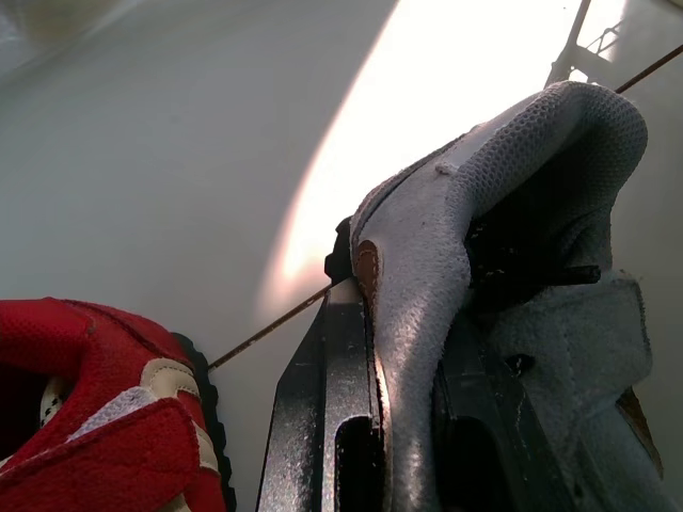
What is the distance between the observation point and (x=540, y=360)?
83mm

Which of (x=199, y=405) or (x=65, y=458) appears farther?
(x=199, y=405)

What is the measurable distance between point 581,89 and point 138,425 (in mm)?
106

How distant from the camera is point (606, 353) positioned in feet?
0.265

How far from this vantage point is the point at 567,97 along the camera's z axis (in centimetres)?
7.4

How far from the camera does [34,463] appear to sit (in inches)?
2.79

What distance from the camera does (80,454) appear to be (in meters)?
0.075

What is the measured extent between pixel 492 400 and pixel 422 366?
11 millimetres

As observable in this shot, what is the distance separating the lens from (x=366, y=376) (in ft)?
0.199

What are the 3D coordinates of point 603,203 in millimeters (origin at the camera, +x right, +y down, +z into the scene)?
(54, -11, 87)

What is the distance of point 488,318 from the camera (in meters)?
0.087

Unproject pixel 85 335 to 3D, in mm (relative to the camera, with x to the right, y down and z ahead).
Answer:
(-61, 19, 99)

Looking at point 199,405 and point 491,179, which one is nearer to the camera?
point 491,179

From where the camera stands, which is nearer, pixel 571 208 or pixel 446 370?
pixel 446 370

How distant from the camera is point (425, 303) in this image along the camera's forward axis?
6.3 centimetres

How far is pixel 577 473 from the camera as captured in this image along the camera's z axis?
7.7 cm

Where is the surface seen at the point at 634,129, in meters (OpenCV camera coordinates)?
(0.055, -0.024, 0.079)

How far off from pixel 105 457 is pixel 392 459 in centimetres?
5.6

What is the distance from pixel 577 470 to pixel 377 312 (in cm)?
5.0
